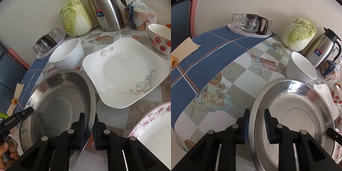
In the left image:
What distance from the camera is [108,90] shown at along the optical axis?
0.16 m

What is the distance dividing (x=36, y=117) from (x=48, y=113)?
55 mm

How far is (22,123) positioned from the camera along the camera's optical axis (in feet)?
0.56

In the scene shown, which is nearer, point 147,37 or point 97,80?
point 97,80

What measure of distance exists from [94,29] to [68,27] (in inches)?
5.75

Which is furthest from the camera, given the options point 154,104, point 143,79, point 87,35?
point 87,35

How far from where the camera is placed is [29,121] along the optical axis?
189 mm

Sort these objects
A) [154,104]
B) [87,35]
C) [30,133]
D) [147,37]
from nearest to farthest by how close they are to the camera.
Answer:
[154,104]
[30,133]
[147,37]
[87,35]

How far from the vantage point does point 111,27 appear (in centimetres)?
29.4

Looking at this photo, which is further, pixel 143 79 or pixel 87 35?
pixel 87 35

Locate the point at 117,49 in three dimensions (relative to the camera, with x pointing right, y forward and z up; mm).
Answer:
(88, 207, 102)

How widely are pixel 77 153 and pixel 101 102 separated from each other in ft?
0.36

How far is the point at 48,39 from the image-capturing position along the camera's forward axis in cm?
40.3

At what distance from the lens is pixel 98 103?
0.17m

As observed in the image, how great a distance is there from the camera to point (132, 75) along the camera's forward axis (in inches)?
6.26

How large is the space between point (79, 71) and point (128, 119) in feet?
0.43

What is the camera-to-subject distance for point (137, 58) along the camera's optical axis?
0.17 m

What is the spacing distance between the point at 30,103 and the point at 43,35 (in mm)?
688

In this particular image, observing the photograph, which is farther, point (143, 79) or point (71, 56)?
point (71, 56)

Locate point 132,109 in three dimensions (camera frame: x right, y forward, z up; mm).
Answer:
(86, 131, -43)

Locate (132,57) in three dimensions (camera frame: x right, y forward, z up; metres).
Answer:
(0.117, 0.182, 0.075)

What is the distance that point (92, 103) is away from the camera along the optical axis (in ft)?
0.37

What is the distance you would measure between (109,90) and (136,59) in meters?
0.11
